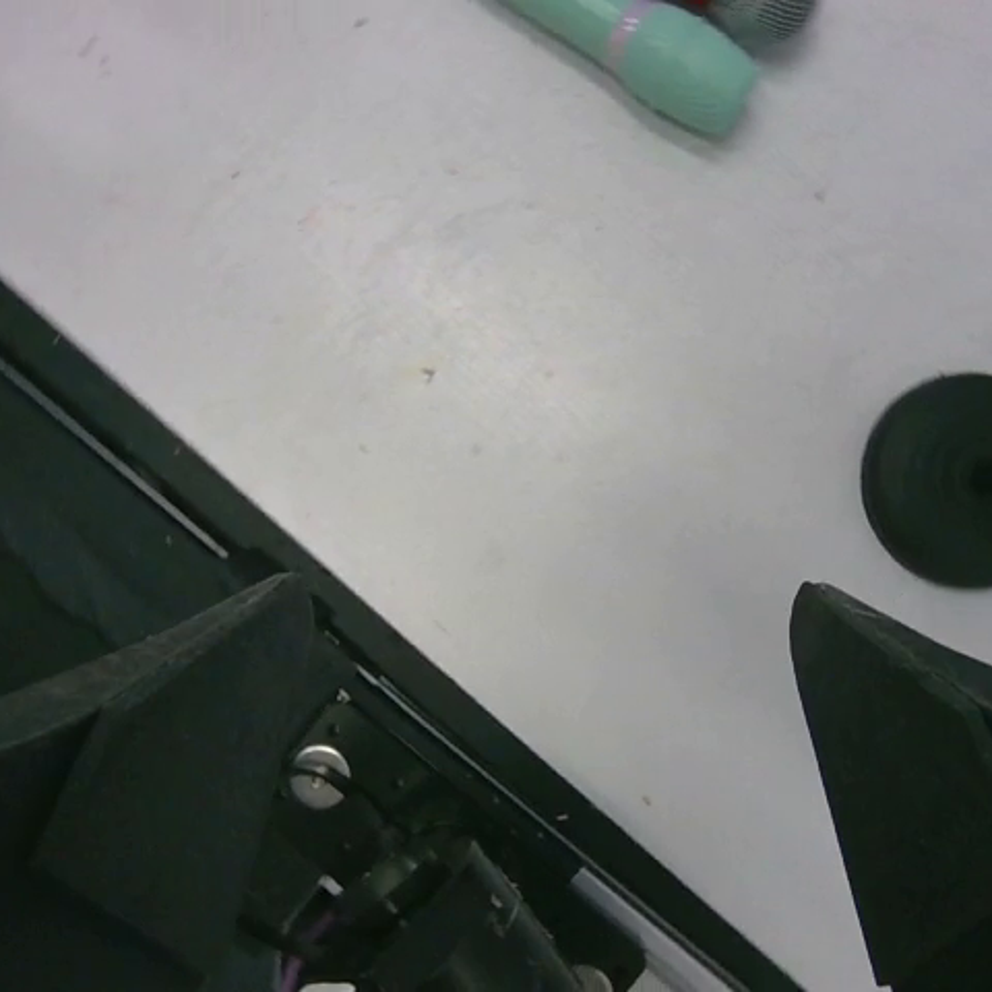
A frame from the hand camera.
Prompt: Give me the fingertip distance to the mint green microphone at x=668, y=56. (Unit: cm)
Response: 32.9 centimetres

Prompt: How far ahead of your fingertips is the stand at x=976, y=474, counting only the way the gripper faces in cm?
Response: 18.1 centimetres

Prompt: Left or right of the claw is the stand at x=976, y=474?
Response: Right

